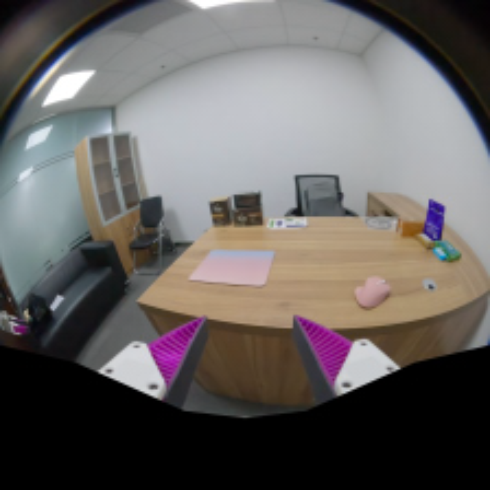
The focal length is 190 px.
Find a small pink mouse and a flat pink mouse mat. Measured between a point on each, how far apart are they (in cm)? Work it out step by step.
Small pink mouse: pixel (372, 292), depth ~ 38.8 cm
Flat pink mouse mat: pixel (235, 267), depth ~ 65.0 cm
Gap in the image plane ~ 35.5 cm
Depth gap = 65.0 - 38.8 = 26.2 cm
Distance = sqrt(gap in the image plane**2 + depth gap**2) = sqrt(35.5**2 + 26.2**2) = 44.1 cm
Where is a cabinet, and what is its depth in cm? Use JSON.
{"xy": [110, 187], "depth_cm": 178.3}
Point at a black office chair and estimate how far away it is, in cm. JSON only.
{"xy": [322, 197], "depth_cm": 147.8}
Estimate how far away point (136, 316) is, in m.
1.463
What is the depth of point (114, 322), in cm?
136.4
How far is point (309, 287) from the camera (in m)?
0.505
